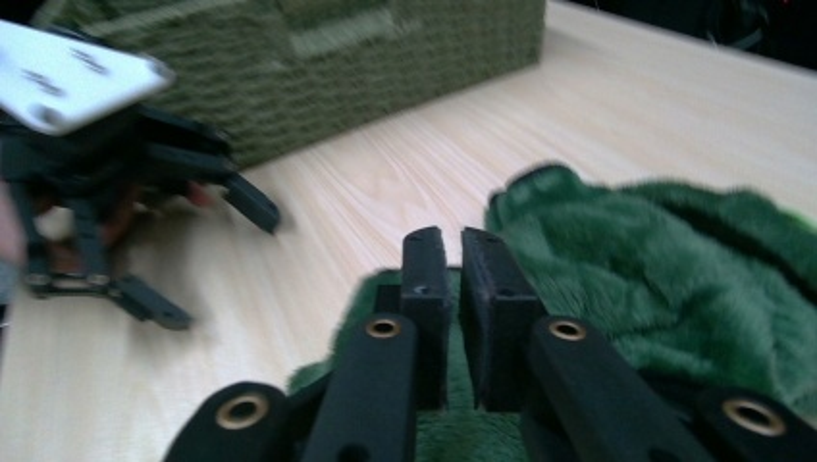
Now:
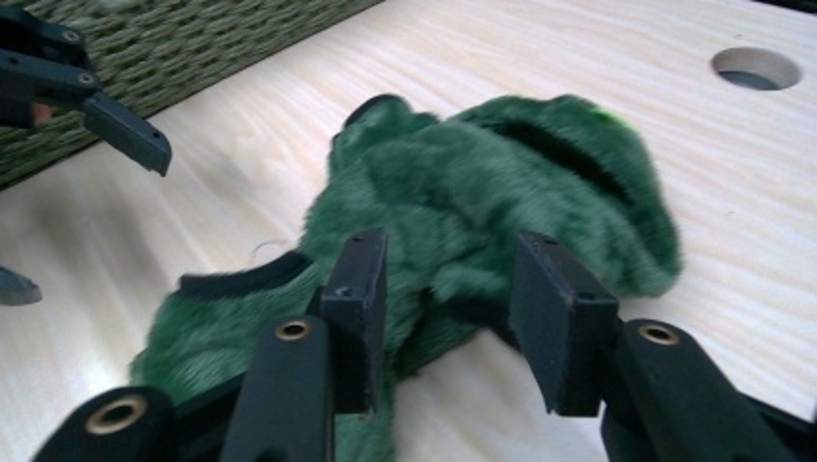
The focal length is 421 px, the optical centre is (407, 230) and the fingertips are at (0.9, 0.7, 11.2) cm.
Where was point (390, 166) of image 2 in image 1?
[572, 229]
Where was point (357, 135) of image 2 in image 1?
[524, 194]
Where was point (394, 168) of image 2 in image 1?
[577, 231]
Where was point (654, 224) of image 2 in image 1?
out of view
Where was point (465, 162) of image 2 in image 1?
[661, 239]
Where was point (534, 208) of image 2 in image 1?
[746, 300]
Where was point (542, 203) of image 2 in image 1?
[752, 295]
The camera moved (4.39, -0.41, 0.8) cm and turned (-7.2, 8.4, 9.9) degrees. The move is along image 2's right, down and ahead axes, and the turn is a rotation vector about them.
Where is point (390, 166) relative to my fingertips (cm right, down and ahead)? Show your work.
Match in image 1: (572, 229)
Lens distortion: small
Corrected for the turn = (572, 229) rotated by (7.2, -8.4, -9.9) degrees = (499, 155)
Parallax in x = 499 - 390 = 109 px
Pixels from centre = 499 - 407 = 92 px
Depth = (focal length × move right - pixels from centre × move ahead) / parallax = (421 × 4.39 - 92 × 0.8) / 109 = (1848.19 - 73.6) / 109 = 1774.59 / 109 = 16.3 cm
Right of the camera = (x - centre x) × depth / focal length = (390 - 407) × 16.3 / 421 = -0.7 cm
Down from the camera = (y - centre y) × depth / focal length = (166 - 230) × 16.3 / 421 = -2.5 cm
Offset = (right, down, depth) - fingertips = (-0.7, -2.5, 16.3) - (0.9, 0.7, 11.2) = (-1.6, -3.2, 5.1) cm
Between the fingers? no
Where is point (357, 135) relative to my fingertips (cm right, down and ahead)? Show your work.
Match in image 1: (524, 194)
Lens distortion: small
Corrected for the turn = (524, 194) rotated by (7.2, -8.4, -9.9) degrees = (449, 127)
Parallax in x = 449 - 357 = 92 px
Pixels from centre = 449 - 407 = 42 px
Depth = (focal length × move right - pixels from centre × move ahead) / parallax = (421 × 4.39 - 42 × 0.8) / 92 = (1848.19 - 33.6) / 92 = 1814.59 / 92 = 19.7 cm
Right of the camera = (x - centre x) × depth / focal length = (357 - 407) × 19.7 / 421 = -2.3 cm
Down from the camera = (y - centre y) × depth / focal length = (135 - 230) × 19.7 / 421 = -4.4 cm
Offset = (right, down, depth) - fingertips = (-2.3, -4.4, 19.7) - (0.9, 0.7, 11.2) = (-3.2, -5.1, 8.5) cm
Between the fingers? no
